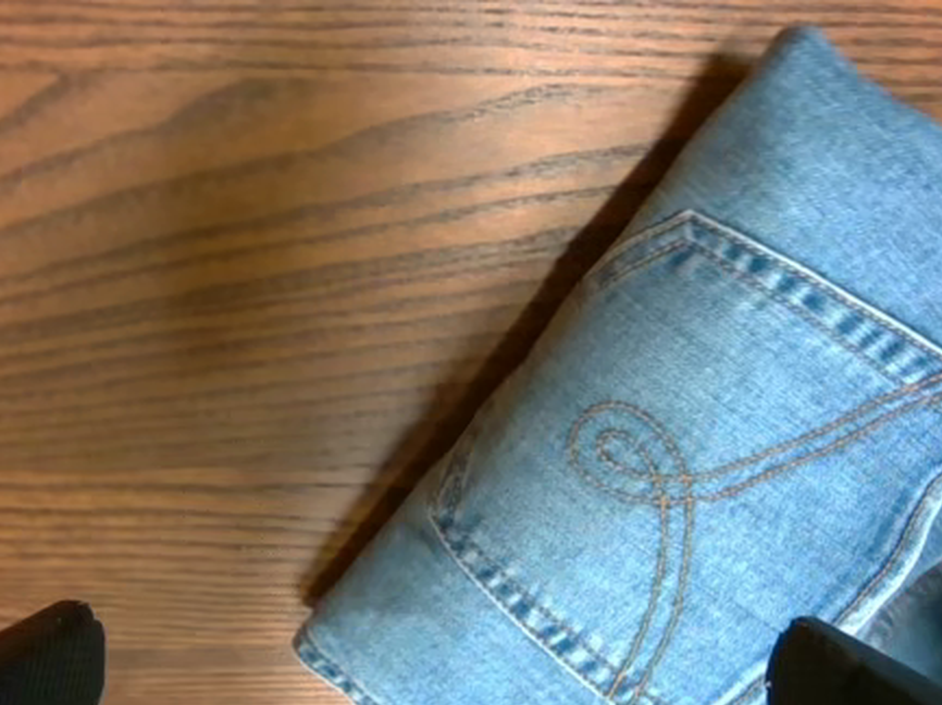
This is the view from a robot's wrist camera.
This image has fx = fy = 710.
<question>Does the end effector need a leftward or rightward shift to align with the denim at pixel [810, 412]?</question>
<answer>right</answer>
<question>how far is the pocket at pixel [712, 458] away from the gripper tips
Roughly is fine.</question>
<answer>4 inches</answer>
